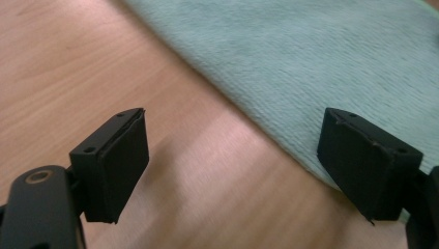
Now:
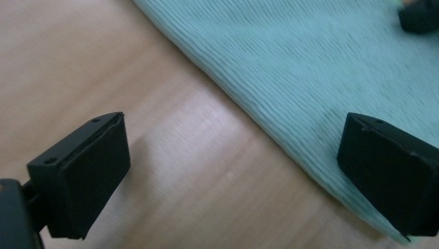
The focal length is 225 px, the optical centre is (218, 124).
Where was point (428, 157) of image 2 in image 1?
on the gripper
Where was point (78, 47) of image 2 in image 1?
hidden
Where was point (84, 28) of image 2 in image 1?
hidden
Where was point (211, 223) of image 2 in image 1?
out of view
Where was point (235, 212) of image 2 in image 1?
out of view
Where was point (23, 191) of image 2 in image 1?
on the gripper
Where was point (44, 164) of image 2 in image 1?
on the gripper
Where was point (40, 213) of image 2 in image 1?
on the gripper
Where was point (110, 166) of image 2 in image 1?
on the gripper
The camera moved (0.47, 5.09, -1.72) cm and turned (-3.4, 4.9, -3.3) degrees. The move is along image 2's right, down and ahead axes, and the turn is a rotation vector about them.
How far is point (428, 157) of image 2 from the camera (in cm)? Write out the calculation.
In image 1: it moves with the camera, so can't triangulate
Estimated depth ≈ 5.7 cm
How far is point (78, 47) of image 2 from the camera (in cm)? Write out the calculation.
In image 1: hidden, so can't triangulate
Estimated depth ≈ 12.2 cm
